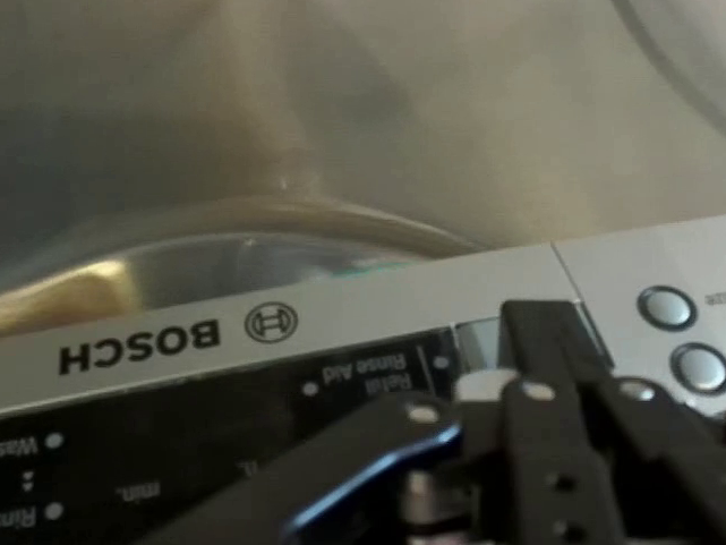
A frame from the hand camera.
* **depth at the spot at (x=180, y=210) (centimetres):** 24
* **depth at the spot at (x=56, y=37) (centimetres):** 32
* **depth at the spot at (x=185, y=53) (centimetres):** 31
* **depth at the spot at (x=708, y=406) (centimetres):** 17
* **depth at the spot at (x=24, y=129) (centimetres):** 28
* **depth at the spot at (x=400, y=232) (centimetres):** 23
